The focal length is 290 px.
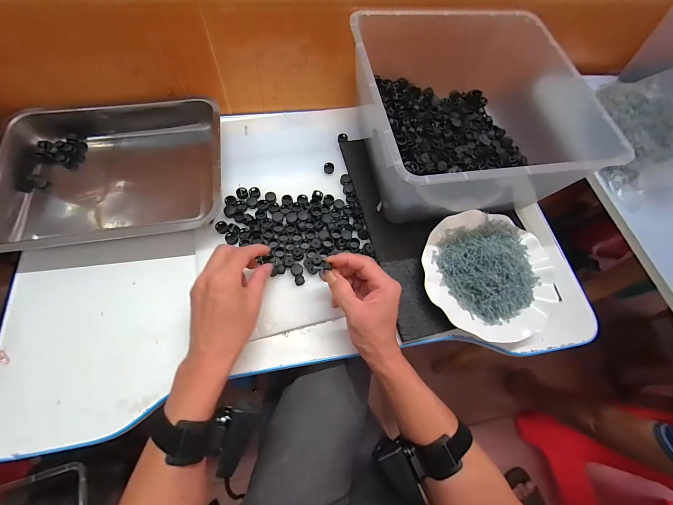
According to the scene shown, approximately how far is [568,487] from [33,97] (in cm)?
141.7

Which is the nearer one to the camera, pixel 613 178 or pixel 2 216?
pixel 2 216

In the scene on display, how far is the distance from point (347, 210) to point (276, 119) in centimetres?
22.4

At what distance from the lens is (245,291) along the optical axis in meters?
0.320

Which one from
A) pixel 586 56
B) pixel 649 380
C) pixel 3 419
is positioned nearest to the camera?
pixel 3 419

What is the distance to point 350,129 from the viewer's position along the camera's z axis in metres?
0.510

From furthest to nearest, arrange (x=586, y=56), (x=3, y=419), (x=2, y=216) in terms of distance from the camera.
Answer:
1. (x=586, y=56)
2. (x=2, y=216)
3. (x=3, y=419)

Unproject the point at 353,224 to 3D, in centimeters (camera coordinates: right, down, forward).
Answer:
(2.6, -4.2, 44.3)

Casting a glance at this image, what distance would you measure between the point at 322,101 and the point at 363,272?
352 mm

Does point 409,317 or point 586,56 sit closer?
point 409,317

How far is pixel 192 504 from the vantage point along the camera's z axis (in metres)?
0.270

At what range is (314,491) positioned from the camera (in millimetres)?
344

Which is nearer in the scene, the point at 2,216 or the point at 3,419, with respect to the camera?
the point at 3,419

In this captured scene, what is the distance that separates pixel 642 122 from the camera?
492mm

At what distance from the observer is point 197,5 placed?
38.2 centimetres

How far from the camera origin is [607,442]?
582mm

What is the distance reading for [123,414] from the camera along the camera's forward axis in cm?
33.3

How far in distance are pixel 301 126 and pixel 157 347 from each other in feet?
1.349

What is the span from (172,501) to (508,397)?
1.089 m

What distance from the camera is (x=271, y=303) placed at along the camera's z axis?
0.390 metres

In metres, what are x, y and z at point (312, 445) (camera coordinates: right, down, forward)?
(-0.030, 0.240, 0.362)

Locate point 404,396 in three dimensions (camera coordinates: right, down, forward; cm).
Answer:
(7.7, 16.4, 33.2)
